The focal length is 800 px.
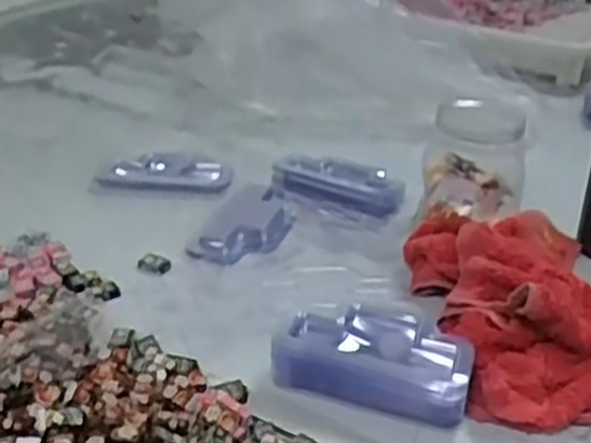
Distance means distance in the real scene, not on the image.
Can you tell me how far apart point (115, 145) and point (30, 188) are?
0.380 ft

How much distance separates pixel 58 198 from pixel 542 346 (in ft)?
1.582

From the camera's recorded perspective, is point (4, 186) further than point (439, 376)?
Yes

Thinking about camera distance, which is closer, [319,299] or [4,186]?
[319,299]

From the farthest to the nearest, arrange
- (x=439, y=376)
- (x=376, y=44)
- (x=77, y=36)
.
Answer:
(x=77, y=36) > (x=376, y=44) > (x=439, y=376)

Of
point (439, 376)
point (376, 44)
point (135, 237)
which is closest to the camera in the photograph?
point (439, 376)

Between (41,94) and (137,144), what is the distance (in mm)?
223

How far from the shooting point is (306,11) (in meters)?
0.966

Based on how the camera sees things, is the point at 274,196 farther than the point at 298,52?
No

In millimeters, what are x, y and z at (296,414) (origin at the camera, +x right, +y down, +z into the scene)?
(1, 138, 576)

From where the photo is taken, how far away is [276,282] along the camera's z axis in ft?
2.273

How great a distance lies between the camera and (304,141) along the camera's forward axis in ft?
3.256

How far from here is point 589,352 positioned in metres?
0.585

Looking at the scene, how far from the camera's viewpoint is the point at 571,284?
0.598 meters

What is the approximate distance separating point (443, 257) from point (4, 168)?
0.474 metres

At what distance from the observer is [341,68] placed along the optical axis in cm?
96.8

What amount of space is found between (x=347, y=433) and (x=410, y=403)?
0.051m

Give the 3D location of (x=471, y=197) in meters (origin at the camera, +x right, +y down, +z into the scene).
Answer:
(0.162, -0.022, 0.737)

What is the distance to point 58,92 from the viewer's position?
1039 mm

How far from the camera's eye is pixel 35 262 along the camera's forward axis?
70.8 centimetres

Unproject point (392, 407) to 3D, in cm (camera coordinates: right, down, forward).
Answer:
(6.8, 13.1, 56.2)

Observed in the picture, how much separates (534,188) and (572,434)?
1.766ft

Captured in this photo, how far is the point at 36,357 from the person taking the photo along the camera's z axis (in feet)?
1.876
